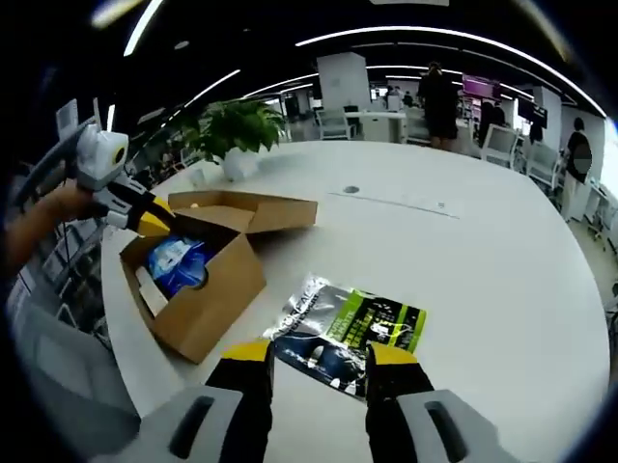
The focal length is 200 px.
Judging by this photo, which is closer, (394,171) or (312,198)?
(312,198)

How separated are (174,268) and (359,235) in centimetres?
30.6

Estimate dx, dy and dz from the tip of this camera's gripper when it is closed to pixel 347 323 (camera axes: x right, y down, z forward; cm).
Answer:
(2.1, 2.8, 8.6)

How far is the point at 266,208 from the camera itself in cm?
23.3

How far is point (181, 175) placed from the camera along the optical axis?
3.977 ft

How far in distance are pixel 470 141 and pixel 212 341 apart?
3203mm

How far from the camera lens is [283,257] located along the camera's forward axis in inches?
12.68

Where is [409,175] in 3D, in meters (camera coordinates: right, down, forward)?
(0.262, -0.209, 0.516)

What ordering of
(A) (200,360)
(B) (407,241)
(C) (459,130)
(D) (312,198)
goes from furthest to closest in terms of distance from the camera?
(C) (459,130) → (D) (312,198) → (B) (407,241) → (A) (200,360)

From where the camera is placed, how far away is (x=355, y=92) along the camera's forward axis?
409.8 centimetres

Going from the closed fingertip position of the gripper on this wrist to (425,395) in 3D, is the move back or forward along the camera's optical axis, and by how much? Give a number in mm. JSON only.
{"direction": "back", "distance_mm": 81}

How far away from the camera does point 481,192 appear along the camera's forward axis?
16.08 inches

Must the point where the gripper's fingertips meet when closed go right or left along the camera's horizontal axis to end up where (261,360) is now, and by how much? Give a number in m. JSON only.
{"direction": "left", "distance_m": 0.038}

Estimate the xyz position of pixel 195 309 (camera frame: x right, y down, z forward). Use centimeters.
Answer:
(-12.9, 6.4, 18.0)

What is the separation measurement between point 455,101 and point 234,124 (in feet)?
8.521

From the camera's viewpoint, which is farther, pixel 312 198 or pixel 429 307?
pixel 312 198

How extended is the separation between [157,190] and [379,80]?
19.002 ft

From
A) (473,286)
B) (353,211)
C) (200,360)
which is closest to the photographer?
(200,360)

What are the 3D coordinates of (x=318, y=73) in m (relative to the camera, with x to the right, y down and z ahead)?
(-0.003, -4.759, 4.064)

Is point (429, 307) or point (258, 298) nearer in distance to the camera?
point (429, 307)

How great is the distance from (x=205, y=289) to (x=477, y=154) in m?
2.698

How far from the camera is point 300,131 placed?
14.710 ft

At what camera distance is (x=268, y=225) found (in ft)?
0.814

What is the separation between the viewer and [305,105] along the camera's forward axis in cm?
473.5

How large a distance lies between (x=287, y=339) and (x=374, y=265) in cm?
15.3

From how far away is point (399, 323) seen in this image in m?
0.203

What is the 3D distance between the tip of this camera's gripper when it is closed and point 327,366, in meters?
0.081
